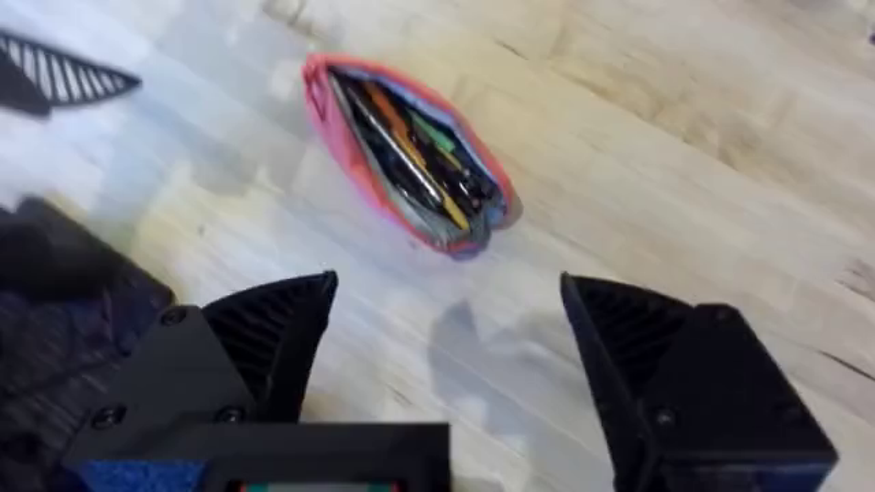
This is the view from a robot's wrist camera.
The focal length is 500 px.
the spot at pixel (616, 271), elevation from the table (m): 0.00
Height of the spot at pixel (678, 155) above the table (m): 0.00
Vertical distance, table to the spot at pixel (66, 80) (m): 0.20
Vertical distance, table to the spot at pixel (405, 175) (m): 0.04
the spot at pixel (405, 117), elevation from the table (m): 0.05
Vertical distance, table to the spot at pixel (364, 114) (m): 0.06
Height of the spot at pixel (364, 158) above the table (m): 0.07
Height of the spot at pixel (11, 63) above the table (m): 0.23
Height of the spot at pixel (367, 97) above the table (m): 0.06
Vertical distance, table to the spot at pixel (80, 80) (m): 0.20
